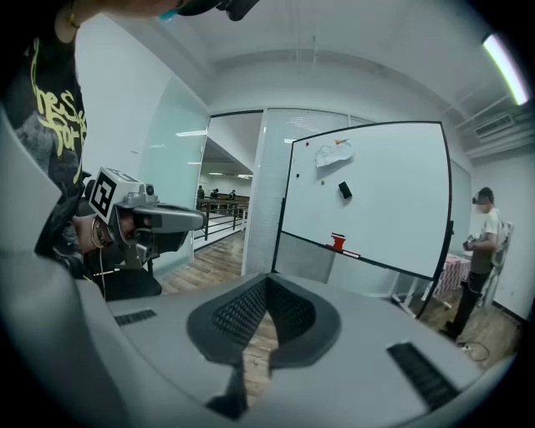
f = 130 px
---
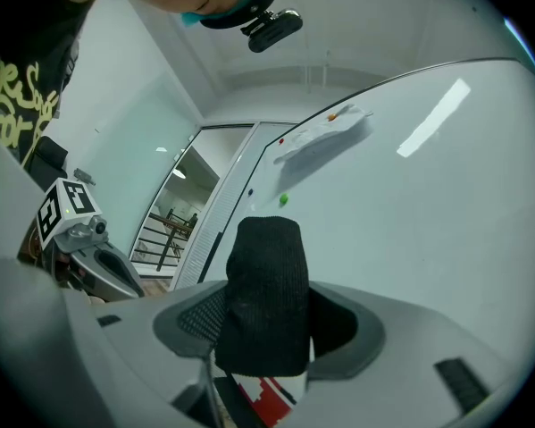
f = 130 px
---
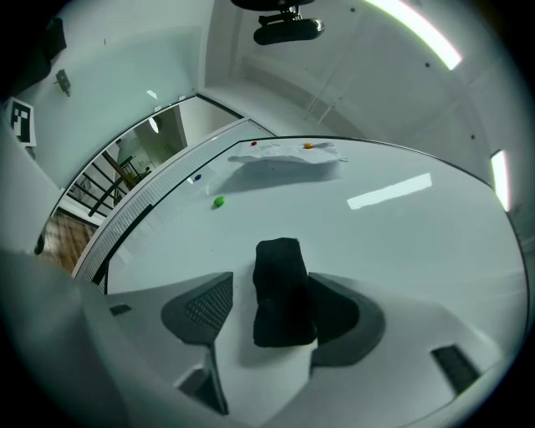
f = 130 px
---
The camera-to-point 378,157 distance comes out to 0.217 meters.
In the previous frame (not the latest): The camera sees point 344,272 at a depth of 0.151 meters.
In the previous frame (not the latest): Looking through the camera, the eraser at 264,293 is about 0.082 meters away.
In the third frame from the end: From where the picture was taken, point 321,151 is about 0.839 meters away.
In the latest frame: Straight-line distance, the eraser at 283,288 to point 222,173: 0.341 meters.
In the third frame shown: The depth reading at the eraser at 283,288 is 0.098 meters.
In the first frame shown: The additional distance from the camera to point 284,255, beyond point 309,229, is 0.501 meters.
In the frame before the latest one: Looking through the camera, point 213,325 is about 0.073 meters away.
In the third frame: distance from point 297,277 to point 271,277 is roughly 0.023 meters
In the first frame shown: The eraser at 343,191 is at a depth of 0.687 meters.
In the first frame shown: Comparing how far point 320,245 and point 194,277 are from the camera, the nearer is point 320,245.
